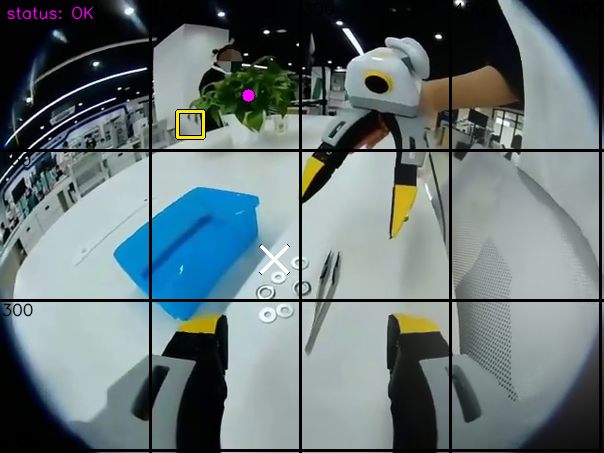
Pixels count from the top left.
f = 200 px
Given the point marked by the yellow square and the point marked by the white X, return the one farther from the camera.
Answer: point marked by the yellow square
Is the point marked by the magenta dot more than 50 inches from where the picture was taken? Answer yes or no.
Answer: No.
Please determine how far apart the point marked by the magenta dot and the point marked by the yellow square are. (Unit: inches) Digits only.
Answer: 100.6
